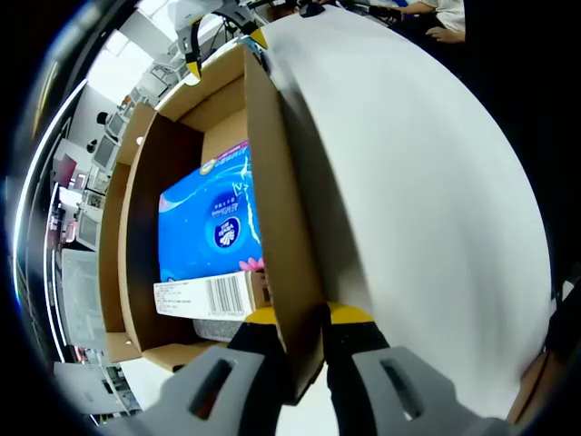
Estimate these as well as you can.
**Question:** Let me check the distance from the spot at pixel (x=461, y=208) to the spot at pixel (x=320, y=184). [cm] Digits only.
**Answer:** 13

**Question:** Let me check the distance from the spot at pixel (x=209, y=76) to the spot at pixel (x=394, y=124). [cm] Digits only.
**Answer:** 22

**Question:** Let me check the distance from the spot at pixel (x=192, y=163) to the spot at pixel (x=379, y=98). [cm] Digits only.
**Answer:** 25

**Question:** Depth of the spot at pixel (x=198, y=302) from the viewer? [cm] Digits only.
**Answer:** 11

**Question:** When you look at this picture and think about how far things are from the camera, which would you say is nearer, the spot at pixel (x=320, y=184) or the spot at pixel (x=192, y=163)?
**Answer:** spot at pixel (x=320, y=184)

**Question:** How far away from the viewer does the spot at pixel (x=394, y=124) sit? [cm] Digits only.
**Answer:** 15

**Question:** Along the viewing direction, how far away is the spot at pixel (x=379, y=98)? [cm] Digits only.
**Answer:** 17

